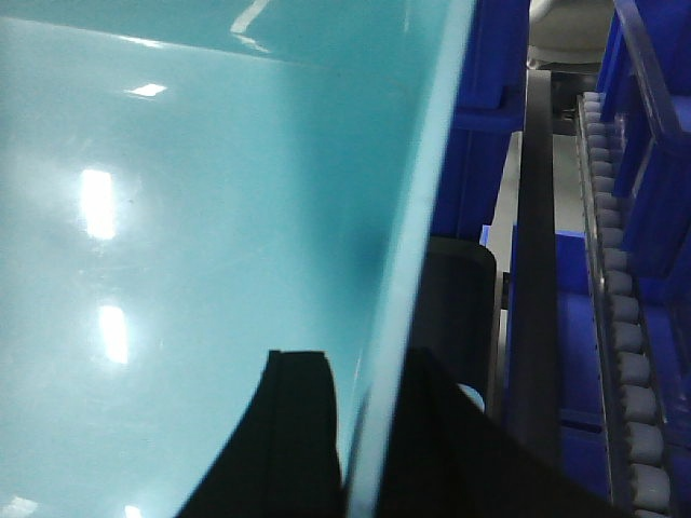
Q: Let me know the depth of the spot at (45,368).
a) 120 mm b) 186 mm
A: b)
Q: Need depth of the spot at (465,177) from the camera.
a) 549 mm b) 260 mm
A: a)
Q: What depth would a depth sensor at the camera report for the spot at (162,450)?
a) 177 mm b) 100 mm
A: a)
